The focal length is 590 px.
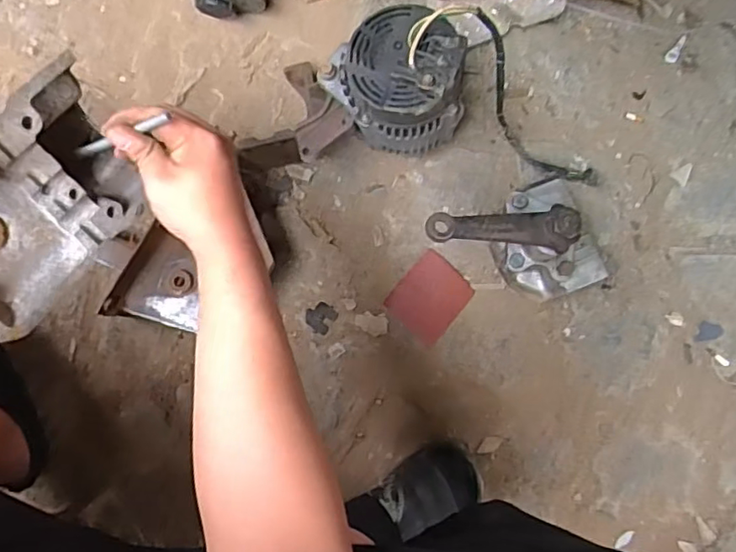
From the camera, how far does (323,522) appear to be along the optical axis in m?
0.395

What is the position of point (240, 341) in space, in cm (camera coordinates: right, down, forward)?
(-9.5, 4.9, 44.0)

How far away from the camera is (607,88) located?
0.817 meters

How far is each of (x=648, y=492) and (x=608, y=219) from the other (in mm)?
362

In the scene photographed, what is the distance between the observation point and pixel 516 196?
68.7 cm

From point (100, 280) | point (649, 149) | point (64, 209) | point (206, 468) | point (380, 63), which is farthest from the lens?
point (649, 149)

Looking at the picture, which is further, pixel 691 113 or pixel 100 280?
pixel 691 113

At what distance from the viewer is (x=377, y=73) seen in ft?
2.072

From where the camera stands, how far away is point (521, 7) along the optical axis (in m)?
0.763

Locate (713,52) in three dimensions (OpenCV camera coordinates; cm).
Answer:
(48.2, -31.1, 83.1)

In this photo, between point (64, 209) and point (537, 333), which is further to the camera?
point (537, 333)

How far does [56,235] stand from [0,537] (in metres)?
0.249

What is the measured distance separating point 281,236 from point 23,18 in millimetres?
417

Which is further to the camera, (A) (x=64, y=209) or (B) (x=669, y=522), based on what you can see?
(B) (x=669, y=522)

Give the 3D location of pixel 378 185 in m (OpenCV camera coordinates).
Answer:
(0.013, -0.119, 0.775)

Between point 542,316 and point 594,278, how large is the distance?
0.384 feet

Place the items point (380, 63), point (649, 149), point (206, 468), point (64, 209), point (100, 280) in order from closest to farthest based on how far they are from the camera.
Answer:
point (206, 468) < point (64, 209) < point (380, 63) < point (100, 280) < point (649, 149)

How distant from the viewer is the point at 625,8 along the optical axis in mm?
823

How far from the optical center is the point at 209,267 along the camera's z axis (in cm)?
45.8

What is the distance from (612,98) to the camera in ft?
2.691

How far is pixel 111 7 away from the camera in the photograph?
2.458 ft

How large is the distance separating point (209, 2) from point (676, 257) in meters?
0.697

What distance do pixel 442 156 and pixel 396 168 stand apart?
6.2 centimetres
